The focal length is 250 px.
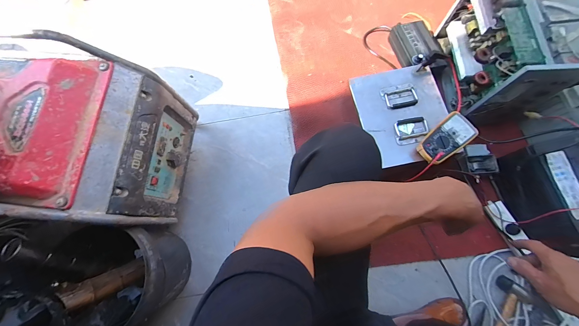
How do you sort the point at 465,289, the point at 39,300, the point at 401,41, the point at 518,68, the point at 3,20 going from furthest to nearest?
the point at 3,20 > the point at 401,41 > the point at 465,289 > the point at 518,68 > the point at 39,300

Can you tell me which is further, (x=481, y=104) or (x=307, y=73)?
(x=307, y=73)

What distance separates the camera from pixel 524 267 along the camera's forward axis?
0.444m

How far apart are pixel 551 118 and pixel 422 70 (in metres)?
0.415

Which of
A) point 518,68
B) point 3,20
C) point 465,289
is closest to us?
point 518,68

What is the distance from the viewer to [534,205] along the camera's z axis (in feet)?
2.496

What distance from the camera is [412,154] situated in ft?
2.446

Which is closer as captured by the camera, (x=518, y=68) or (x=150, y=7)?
(x=518, y=68)

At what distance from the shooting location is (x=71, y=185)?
1.720ft

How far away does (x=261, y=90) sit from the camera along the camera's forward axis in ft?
3.383

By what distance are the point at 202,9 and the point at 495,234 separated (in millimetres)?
1517

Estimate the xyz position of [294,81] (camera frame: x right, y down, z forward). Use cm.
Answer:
(2.2, -32.8, 101.1)

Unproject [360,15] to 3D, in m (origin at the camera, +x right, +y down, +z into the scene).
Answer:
(0.317, -0.663, 1.126)

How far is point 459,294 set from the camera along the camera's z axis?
78.1 cm

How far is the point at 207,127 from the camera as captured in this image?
97.8cm

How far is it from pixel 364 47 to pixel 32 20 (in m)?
1.491

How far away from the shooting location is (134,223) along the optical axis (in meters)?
0.615

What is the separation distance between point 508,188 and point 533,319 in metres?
0.394

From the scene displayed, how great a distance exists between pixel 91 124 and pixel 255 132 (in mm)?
509

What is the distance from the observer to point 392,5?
3.772ft

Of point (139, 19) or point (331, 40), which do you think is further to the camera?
point (139, 19)

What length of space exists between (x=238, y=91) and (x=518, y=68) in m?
0.915

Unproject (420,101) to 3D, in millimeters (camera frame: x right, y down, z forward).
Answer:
(413, -192, 789)
